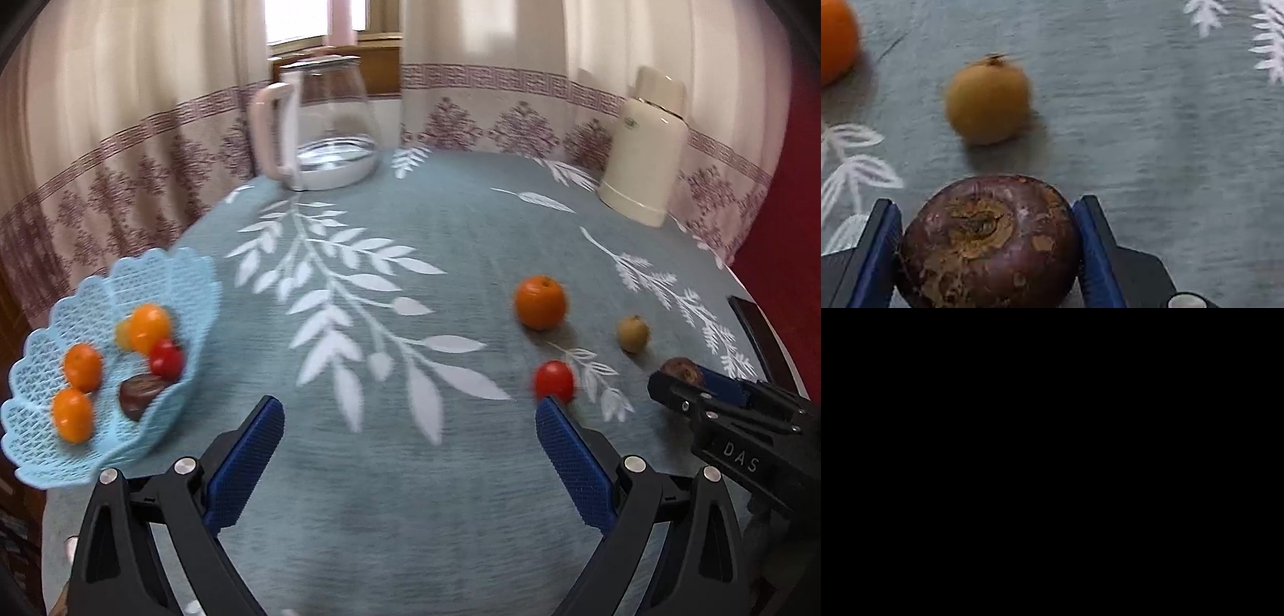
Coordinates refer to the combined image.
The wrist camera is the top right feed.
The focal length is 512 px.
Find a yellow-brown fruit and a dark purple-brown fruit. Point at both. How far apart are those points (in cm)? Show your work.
Yellow-brown fruit: pixel (988, 100), depth ≈ 15.4 cm
Dark purple-brown fruit: pixel (990, 267), depth ≈ 9.7 cm
Gap in the image plane ≈ 3.1 cm
Depth gap = 15.4 - 9.7 = 5.7 cm
Total distance = √(gap in the image plane² + depth gap²) = √(3.1² + 5.7²) = 6.5 cm
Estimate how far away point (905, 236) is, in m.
0.112
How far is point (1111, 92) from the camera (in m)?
0.170
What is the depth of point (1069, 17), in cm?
19.8
